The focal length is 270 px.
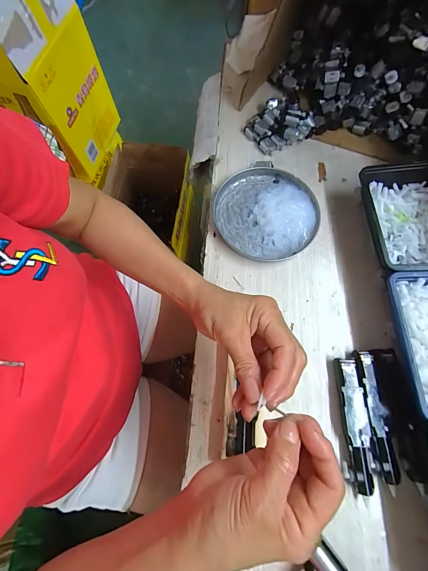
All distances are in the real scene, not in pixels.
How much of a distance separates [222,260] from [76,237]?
19.0 cm

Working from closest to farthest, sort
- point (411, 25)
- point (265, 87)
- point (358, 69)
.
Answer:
point (411, 25), point (358, 69), point (265, 87)

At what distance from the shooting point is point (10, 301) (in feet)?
0.633

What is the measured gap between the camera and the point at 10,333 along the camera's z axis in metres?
0.200

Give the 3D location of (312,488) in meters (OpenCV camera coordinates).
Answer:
(0.063, 0.125, 0.207)

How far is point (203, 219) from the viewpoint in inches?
15.48

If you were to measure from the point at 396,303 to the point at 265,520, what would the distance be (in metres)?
0.242

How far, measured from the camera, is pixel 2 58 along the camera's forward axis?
0.367 meters

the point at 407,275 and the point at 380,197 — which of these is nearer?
the point at 407,275

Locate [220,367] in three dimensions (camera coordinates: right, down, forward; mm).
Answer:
(7, 89, 354)

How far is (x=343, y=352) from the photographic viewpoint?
13.87 inches

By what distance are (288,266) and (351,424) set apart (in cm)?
18.0

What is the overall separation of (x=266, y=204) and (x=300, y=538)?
0.322 meters

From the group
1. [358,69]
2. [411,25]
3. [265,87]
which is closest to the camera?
[411,25]

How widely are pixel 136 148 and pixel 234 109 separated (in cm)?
42.5

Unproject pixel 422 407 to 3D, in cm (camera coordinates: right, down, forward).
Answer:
(19.7, 10.6, 29.4)

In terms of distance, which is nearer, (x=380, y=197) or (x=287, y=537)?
(x=287, y=537)

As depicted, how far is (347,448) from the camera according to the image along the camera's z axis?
327mm

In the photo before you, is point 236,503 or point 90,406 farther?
point 90,406

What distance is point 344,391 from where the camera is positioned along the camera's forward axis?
1.073ft

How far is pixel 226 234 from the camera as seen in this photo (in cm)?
38.5

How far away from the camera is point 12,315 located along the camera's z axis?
0.647ft

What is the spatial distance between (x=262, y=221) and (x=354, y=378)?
213 millimetres
